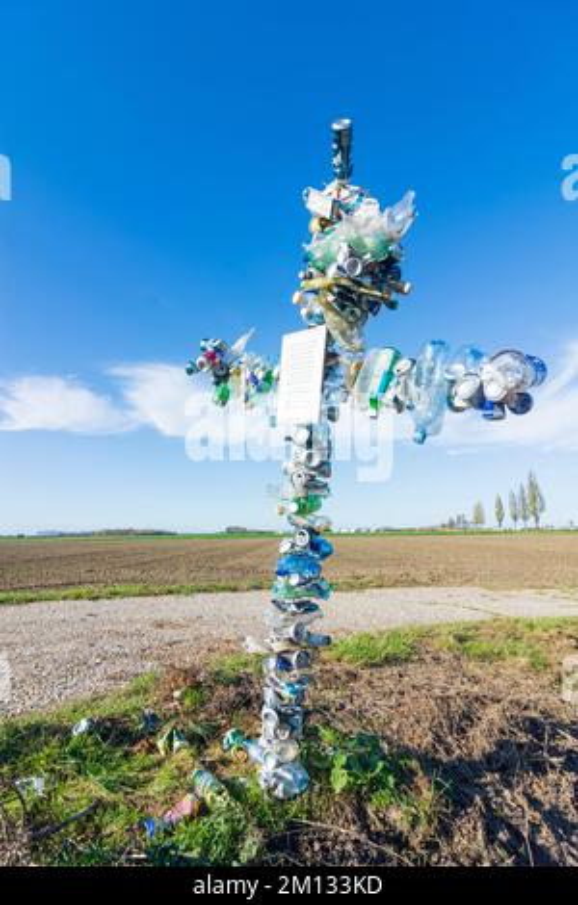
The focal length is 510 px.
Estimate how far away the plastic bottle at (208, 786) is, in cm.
338.7
